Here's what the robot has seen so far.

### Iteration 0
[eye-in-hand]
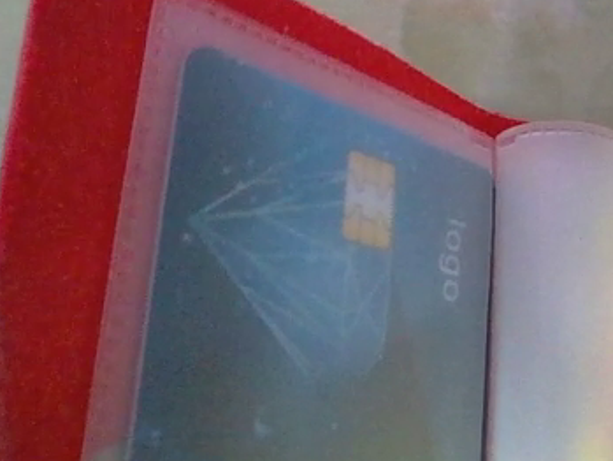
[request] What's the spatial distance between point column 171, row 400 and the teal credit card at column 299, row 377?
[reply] 1.5 cm.
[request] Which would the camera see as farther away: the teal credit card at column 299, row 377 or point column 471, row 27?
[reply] Point column 471, row 27.

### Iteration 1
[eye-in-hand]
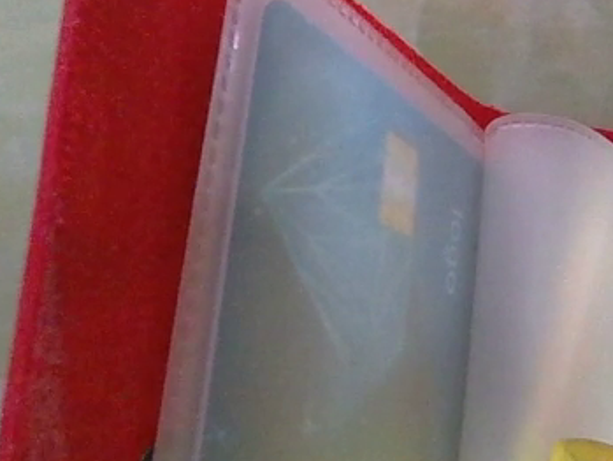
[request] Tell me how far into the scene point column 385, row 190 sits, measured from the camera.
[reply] 8.2 cm.
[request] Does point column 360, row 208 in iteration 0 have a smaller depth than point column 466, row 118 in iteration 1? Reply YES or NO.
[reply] YES.
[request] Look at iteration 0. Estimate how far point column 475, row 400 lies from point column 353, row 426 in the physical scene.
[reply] 2.3 cm.

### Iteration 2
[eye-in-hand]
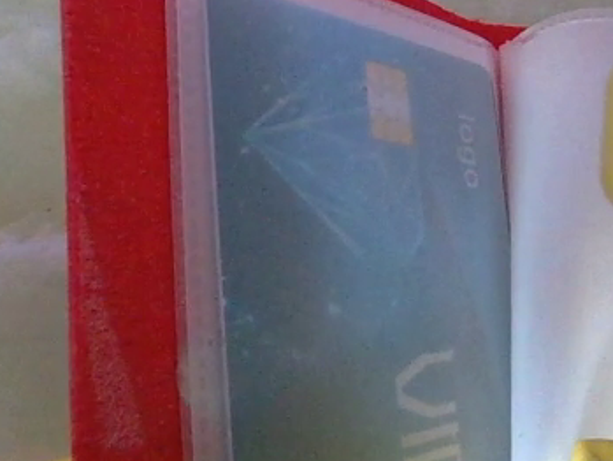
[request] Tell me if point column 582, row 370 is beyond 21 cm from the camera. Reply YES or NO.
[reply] NO.
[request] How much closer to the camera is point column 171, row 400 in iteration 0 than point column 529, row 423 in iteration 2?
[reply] 3.5 cm.
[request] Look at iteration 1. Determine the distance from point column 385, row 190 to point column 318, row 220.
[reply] 1.3 cm.

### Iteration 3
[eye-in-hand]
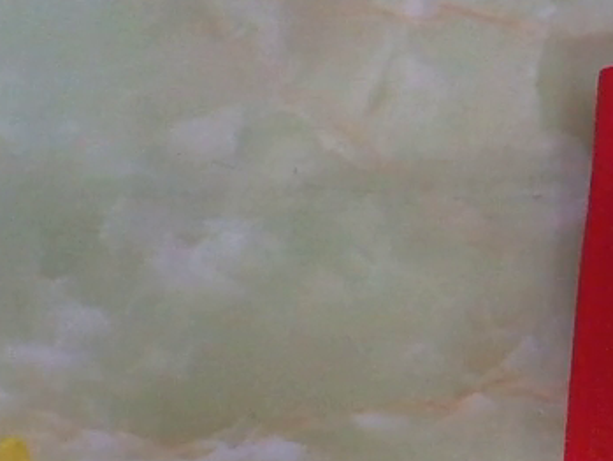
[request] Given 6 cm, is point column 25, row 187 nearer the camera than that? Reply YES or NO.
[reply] NO.
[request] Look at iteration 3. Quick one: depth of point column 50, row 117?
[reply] 10.7 cm.
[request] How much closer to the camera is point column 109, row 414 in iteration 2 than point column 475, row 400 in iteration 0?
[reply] 2.6 cm.
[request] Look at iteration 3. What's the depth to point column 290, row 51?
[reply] 10.4 cm.
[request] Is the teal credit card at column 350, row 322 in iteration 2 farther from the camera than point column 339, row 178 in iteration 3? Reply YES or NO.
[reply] NO.
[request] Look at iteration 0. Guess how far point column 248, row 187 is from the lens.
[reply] 7.0 cm.
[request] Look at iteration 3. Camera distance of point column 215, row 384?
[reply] 10.6 cm.
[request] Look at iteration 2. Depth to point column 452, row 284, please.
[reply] 9.5 cm.
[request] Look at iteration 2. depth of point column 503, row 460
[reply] 9.6 cm.
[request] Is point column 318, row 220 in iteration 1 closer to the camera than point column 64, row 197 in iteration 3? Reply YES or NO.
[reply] YES.
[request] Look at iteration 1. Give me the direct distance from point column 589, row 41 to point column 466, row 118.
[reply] 3.7 cm.
